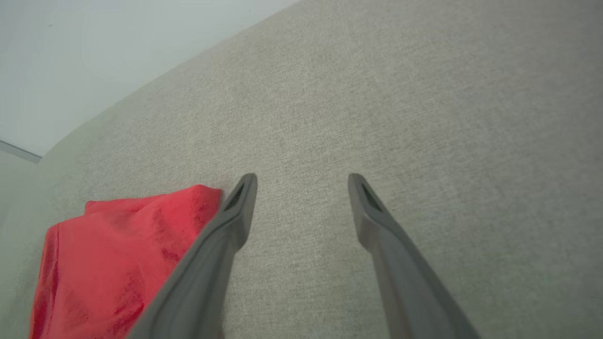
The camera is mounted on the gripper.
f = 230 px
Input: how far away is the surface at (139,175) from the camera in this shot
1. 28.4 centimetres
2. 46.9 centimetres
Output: 1. 28.4 centimetres
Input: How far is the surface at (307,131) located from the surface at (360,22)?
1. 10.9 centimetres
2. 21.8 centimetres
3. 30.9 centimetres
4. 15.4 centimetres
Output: 4. 15.4 centimetres
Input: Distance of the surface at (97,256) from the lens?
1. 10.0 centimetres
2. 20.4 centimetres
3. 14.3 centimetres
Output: 2. 20.4 centimetres
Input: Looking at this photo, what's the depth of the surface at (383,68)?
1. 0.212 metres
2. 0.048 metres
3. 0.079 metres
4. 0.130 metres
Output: 1. 0.212 metres
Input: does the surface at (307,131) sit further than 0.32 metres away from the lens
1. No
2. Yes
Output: 1. No
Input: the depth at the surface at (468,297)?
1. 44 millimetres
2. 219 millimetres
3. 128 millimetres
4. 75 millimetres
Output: 3. 128 millimetres
